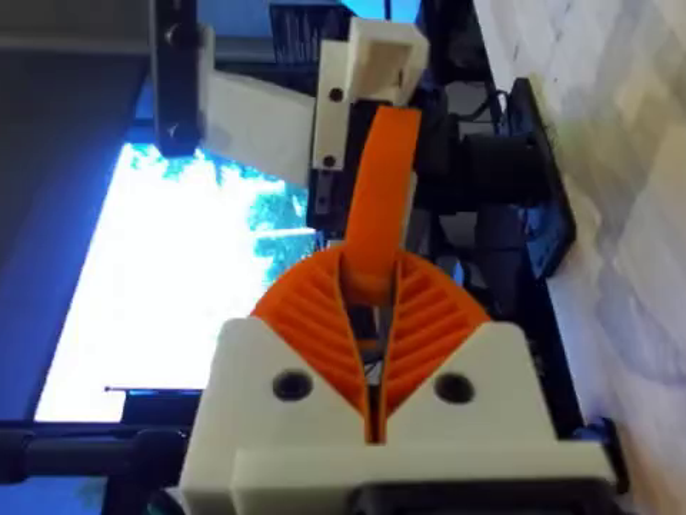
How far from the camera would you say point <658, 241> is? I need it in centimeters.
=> I'd estimate 29.2 cm.
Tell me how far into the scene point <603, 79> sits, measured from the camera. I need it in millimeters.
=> Looks like 350 mm.
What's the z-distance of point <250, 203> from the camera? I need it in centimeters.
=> It's roughly 290.6 cm from the lens.
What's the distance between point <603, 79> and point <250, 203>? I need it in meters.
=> Around 2.652 m.
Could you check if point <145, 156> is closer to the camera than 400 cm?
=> yes
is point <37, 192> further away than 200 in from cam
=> no
